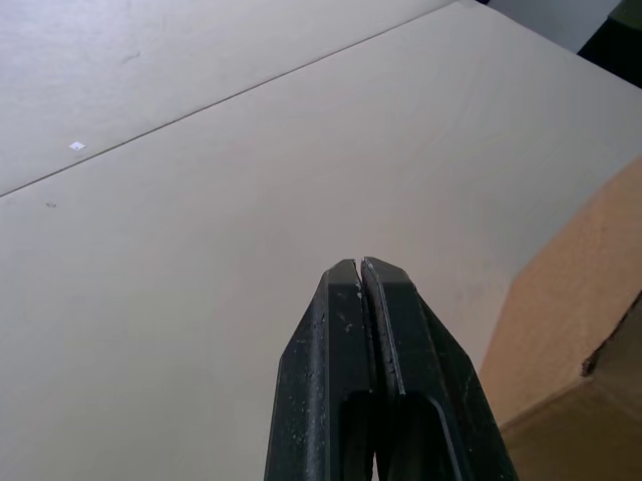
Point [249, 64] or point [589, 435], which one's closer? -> point [589, 435]
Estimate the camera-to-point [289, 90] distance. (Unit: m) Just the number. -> 0.249
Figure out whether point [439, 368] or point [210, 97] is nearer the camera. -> point [439, 368]
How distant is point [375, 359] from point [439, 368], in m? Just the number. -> 0.010
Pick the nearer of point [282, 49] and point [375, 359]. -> point [375, 359]
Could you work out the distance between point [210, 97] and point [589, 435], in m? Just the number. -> 0.230
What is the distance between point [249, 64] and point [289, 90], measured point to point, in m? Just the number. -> 0.036
